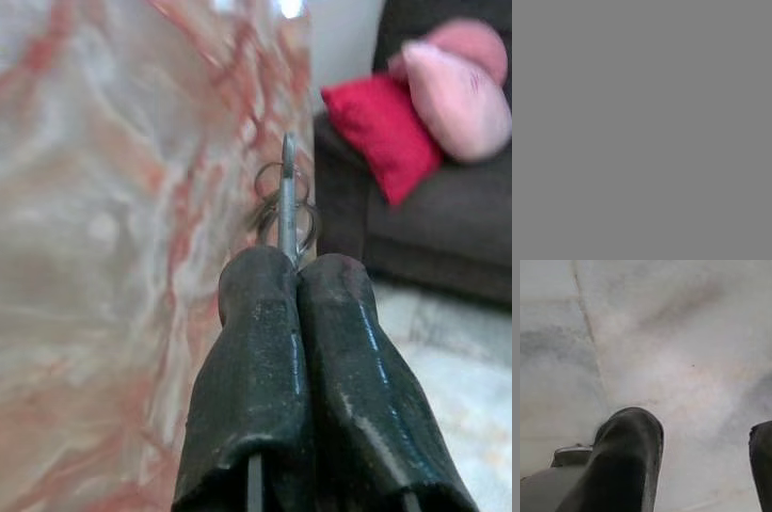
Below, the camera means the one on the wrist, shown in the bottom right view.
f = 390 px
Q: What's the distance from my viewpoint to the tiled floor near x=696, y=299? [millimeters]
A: I'd say 630 mm.
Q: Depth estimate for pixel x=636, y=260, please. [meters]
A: 0.635 m, roughly.
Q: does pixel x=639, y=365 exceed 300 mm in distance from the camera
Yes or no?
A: yes
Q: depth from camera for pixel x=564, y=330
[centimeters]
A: The depth is 62.5 cm.
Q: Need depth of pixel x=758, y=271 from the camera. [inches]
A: About 24.9 in from the camera.
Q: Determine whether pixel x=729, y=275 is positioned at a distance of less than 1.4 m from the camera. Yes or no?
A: yes
